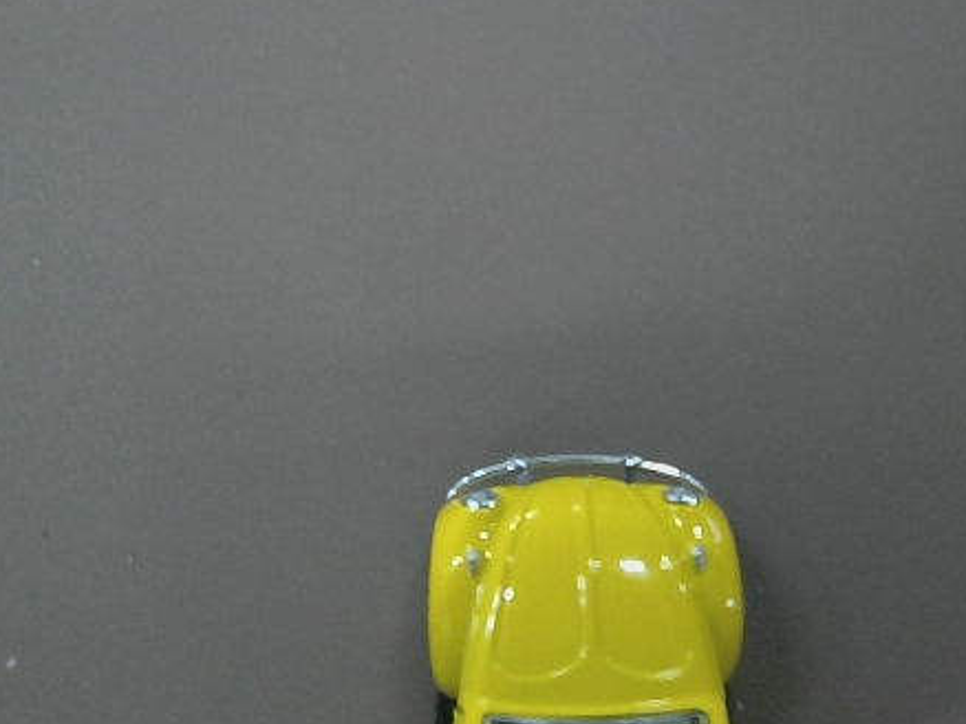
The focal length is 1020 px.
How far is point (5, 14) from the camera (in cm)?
21.0
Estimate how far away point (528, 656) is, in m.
0.13
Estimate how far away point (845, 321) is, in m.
0.19
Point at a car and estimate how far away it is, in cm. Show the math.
Location: (585, 570)
Opposite edges: (428, 636), (742, 636)
Span in pixels = 742 - 428 = 314 px
Actual span ~ 4.3 cm
Distance from the camera = focal length * actual span / span in pixels = 1020 * 4.3 / 314 = 14.0 cm
